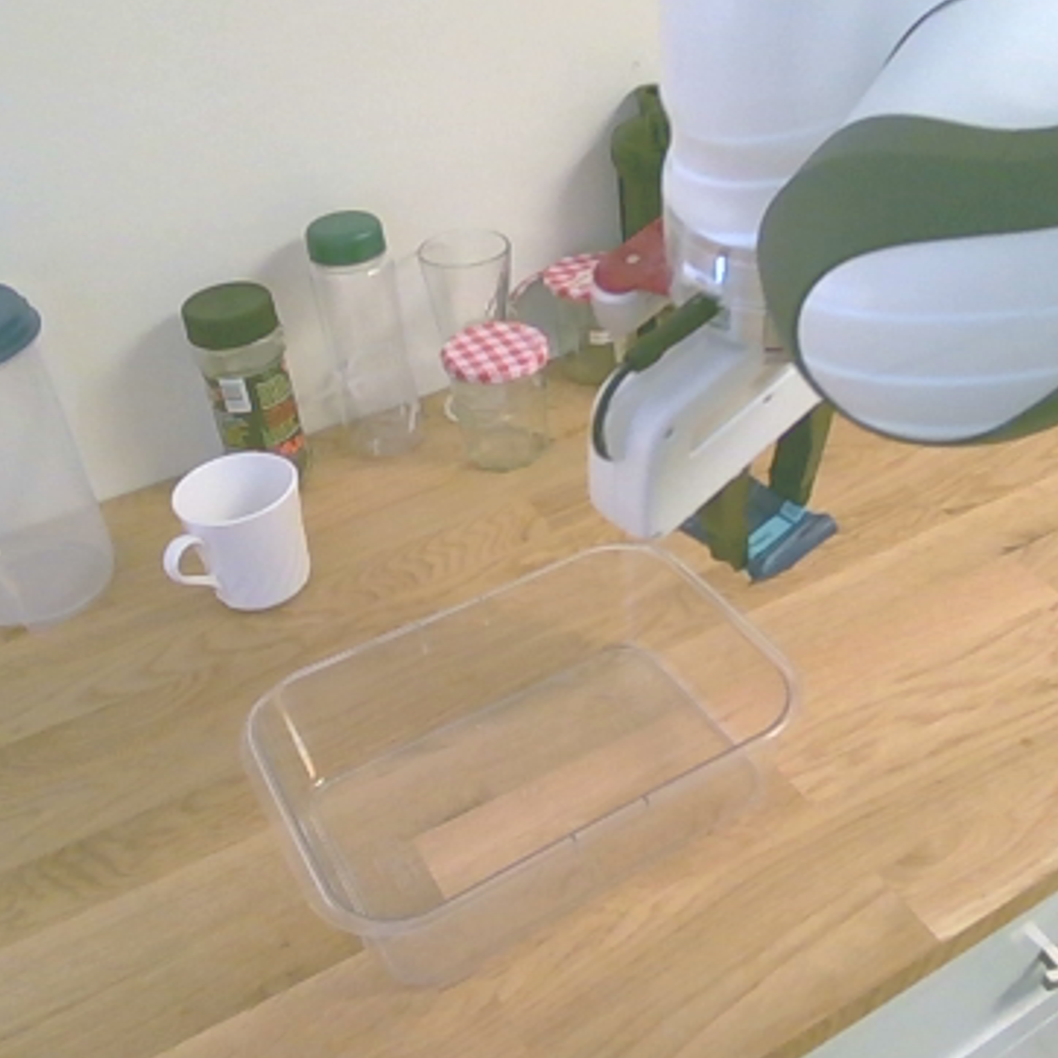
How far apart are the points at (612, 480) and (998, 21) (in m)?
0.224
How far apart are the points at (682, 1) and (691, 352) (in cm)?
13.5
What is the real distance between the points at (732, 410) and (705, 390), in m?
0.034
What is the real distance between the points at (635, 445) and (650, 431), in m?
0.011
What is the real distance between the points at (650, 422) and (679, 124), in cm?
11.0
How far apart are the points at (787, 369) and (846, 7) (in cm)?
17.4
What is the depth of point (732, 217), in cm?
41.3
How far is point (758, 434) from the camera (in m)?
0.507
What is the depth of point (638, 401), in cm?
44.7
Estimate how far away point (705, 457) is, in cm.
48.3
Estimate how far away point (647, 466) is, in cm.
45.5
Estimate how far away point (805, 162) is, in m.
0.387
